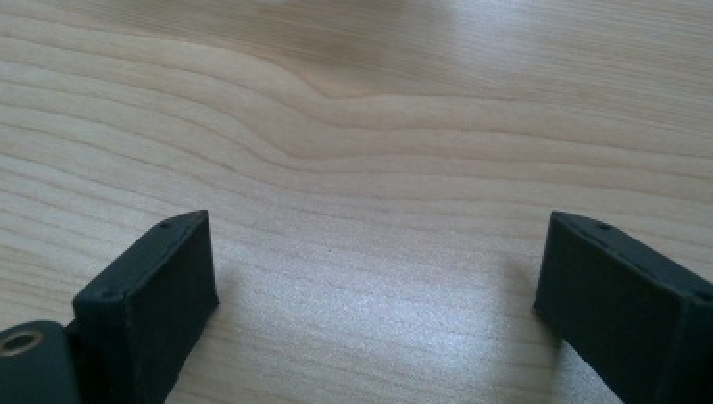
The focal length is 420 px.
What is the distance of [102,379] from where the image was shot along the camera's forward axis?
0.058 m

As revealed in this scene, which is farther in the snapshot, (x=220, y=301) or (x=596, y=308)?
(x=220, y=301)

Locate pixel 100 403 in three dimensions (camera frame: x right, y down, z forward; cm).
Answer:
(-3.7, 2.9, 5.9)

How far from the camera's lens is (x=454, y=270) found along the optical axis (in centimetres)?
10.9

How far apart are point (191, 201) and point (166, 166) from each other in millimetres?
15

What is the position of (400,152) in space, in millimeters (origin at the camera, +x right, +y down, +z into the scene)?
(13, -15, 126)

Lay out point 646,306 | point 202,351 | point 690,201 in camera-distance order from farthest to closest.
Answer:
point 690,201 → point 202,351 → point 646,306

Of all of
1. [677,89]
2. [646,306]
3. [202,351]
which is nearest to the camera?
[646,306]

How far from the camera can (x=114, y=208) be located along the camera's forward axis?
0.373ft

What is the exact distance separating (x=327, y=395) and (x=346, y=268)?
3.1cm

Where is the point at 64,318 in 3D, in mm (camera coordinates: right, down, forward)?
(-72, 29, 99)

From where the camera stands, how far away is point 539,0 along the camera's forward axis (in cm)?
16.2

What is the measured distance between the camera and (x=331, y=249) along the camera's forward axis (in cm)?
11.0

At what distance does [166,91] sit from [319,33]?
0.057 meters

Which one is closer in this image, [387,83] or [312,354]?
[312,354]

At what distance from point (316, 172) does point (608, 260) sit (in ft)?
0.249

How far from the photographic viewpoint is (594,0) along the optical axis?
0.163m

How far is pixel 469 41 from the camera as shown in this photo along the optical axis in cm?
15.0

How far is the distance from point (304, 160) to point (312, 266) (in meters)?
0.033

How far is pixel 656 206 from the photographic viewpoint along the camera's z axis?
119 millimetres

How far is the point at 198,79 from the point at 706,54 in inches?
6.85

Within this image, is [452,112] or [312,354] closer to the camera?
[312,354]

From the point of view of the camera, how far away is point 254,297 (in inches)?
4.07
